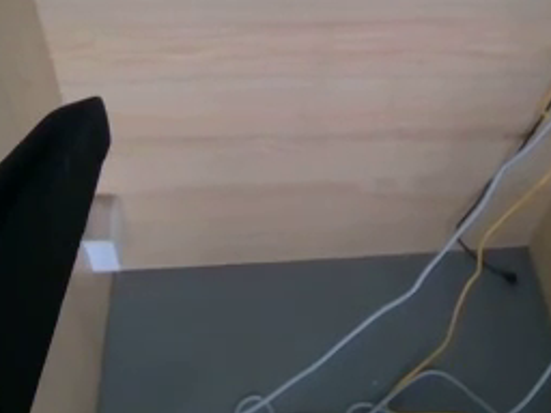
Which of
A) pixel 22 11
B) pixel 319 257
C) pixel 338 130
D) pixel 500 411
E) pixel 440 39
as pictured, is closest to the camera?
pixel 22 11

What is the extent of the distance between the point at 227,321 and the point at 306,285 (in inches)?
5.79

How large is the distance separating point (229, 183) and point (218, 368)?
302 mm

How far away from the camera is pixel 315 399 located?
1.128 meters

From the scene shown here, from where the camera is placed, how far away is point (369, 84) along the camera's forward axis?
3.076ft

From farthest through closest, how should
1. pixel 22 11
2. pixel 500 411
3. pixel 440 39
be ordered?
1. pixel 500 411
2. pixel 440 39
3. pixel 22 11

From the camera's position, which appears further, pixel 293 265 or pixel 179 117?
pixel 293 265

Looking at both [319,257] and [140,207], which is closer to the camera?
[140,207]

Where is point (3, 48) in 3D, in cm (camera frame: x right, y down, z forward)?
(-25.8, -15.1, 69.0)

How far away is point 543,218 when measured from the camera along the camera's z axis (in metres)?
1.187

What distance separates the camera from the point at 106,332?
3.890 ft

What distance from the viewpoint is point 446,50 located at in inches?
35.40

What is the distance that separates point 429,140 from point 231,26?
1.175 ft

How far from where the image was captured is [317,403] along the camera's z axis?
112.4 centimetres

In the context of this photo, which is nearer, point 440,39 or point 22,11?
point 22,11

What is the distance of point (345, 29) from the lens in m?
0.859

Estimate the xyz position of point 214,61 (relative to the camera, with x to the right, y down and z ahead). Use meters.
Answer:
(-0.074, -0.179, 0.882)

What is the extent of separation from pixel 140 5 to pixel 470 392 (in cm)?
76.9

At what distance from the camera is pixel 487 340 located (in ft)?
3.861

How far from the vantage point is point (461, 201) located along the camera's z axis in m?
1.152

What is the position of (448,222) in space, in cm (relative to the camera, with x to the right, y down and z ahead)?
(29.6, 2.9, 119.3)

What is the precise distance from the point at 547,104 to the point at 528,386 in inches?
18.08

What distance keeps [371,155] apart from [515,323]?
406 millimetres
